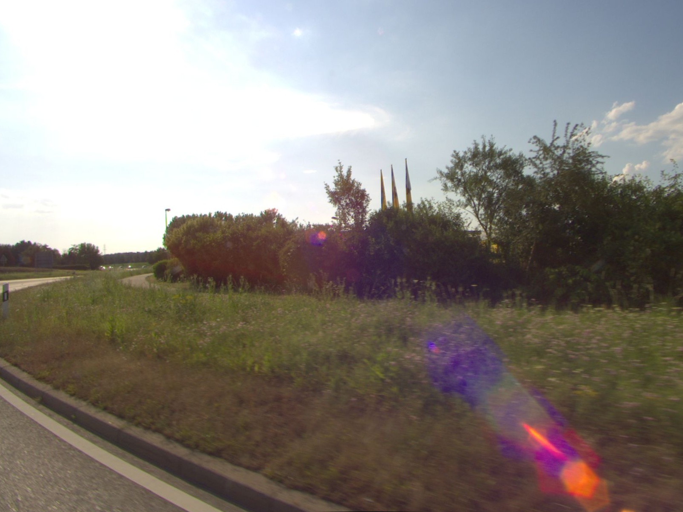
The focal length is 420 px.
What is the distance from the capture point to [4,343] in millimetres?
7647

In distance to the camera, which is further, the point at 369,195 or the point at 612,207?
the point at 369,195

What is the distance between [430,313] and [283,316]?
314 cm

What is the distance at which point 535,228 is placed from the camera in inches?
443

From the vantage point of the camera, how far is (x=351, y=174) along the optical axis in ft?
57.7

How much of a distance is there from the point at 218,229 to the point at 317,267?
12.2 m

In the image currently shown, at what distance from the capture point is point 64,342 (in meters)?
6.91

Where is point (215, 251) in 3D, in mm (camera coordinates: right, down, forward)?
(-6525, -198, 22359)

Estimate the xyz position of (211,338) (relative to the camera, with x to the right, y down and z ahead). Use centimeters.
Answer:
(-188, 116, 622)

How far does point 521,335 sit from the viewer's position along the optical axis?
209 inches

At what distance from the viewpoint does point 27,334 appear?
8122 millimetres

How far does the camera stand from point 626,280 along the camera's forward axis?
10292 millimetres

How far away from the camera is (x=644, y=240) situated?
32.1 feet

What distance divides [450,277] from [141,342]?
28.3ft

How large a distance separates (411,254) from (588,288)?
5002 mm

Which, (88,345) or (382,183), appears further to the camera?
(382,183)

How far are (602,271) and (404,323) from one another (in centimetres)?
796

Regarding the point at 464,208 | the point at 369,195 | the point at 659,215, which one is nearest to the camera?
the point at 659,215

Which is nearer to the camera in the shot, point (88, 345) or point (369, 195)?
point (88, 345)

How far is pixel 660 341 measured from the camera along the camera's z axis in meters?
4.55

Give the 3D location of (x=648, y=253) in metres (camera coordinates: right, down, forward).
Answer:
(7.31, -0.07, 9.53)

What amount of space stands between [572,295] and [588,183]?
9.97 ft

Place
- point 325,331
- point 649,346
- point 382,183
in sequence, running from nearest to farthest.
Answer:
point 649,346, point 325,331, point 382,183
